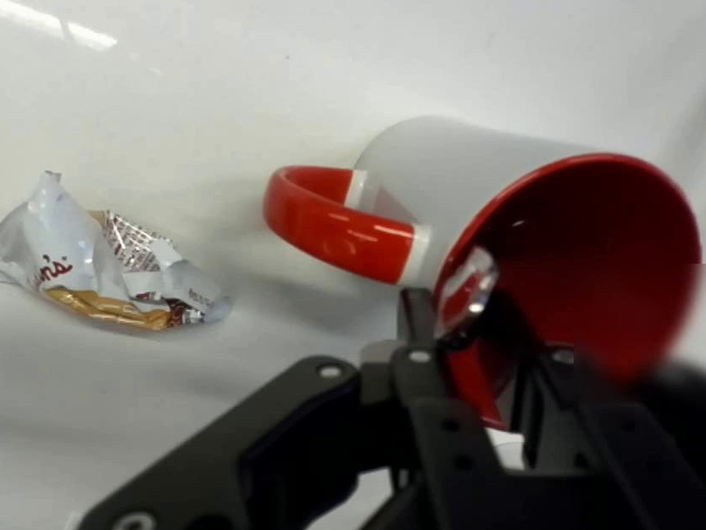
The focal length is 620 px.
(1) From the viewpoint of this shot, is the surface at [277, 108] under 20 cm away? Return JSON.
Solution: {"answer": false}
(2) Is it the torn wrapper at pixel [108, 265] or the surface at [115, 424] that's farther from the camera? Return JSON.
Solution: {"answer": "surface at [115, 424]"}
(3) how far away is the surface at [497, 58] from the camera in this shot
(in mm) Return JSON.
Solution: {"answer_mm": 262}
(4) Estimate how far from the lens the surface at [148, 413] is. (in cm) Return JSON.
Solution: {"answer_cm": 28.7}
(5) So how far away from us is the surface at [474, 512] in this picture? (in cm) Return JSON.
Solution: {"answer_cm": 7.7}
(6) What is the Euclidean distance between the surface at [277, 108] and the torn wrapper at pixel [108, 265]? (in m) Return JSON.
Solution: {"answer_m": 0.089}
